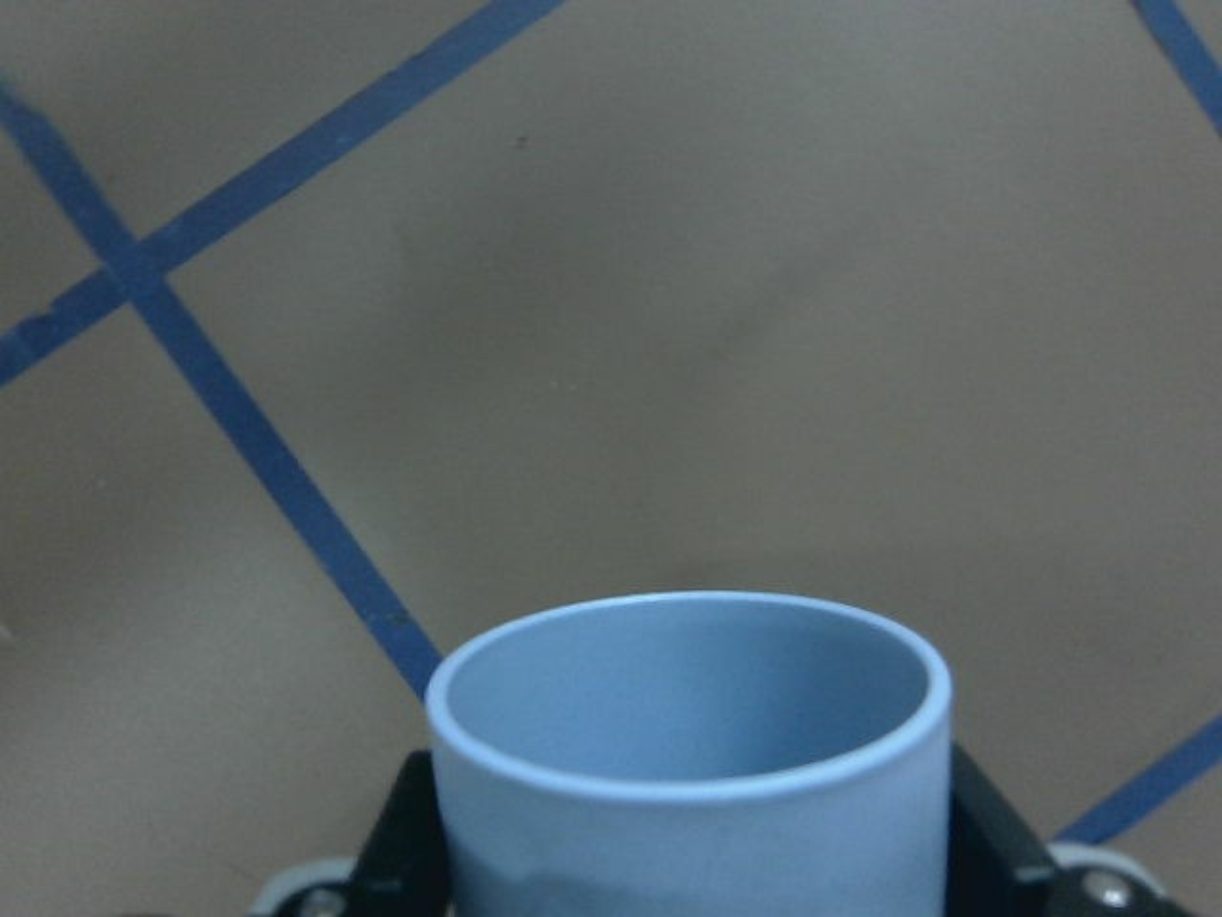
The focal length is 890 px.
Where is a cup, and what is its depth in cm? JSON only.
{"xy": [669, 753], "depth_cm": 16.9}
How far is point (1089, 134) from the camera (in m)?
0.217
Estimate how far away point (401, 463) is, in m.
0.207
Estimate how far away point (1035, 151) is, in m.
0.216
